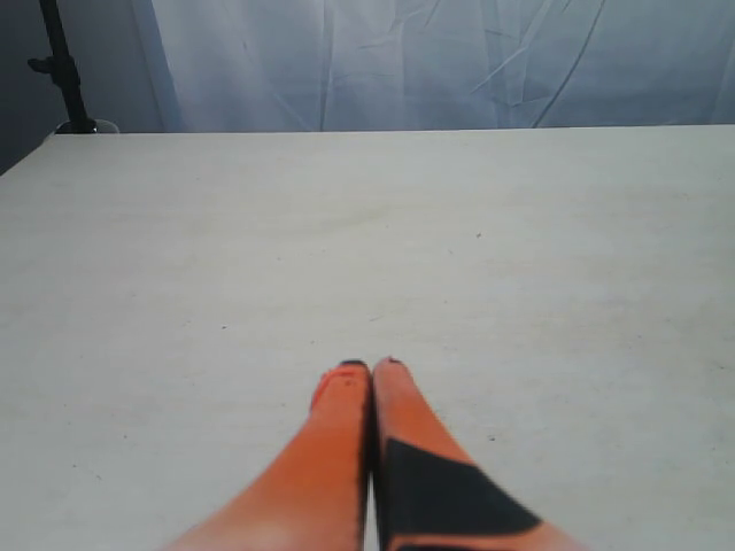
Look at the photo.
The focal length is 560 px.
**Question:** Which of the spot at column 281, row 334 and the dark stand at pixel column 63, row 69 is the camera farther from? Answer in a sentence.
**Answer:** Comparing how far the spot at column 281, row 334 and the dark stand at pixel column 63, row 69 are from the camera, the farther is the dark stand at pixel column 63, row 69.

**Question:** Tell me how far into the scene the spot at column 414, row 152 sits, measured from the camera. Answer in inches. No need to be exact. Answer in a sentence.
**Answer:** The spot at column 414, row 152 sits 25 inches from the camera.

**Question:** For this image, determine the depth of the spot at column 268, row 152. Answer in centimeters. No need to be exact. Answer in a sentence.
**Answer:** The spot at column 268, row 152 lies at roughly 66 centimeters from the camera.

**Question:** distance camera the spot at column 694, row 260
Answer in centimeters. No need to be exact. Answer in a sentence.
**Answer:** The spot at column 694, row 260 has a depth from the camera of 45 centimeters.

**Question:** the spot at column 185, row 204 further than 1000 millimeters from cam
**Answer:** No

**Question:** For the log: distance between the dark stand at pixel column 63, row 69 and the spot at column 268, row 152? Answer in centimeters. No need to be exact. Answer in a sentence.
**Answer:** The straight-line distance between the dark stand at pixel column 63, row 69 and the spot at column 268, row 152 is 29 centimeters.

